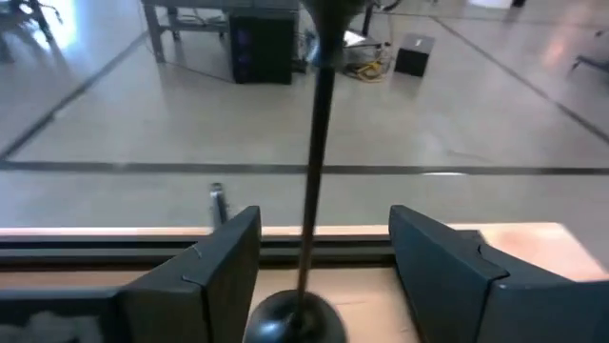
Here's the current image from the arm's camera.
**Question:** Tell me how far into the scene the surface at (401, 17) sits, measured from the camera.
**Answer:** The surface at (401, 17) sits about 3.87 meters away.

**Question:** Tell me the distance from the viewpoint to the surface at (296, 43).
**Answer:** Its depth is about 2.33 meters.

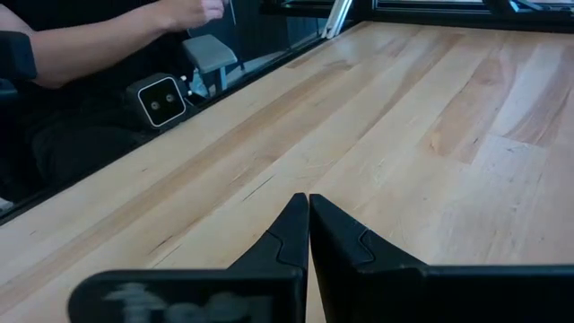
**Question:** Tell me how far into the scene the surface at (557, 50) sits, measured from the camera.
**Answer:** The surface at (557, 50) sits about 0.35 meters away.

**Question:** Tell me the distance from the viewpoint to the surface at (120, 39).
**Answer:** Its depth is about 0.45 meters.

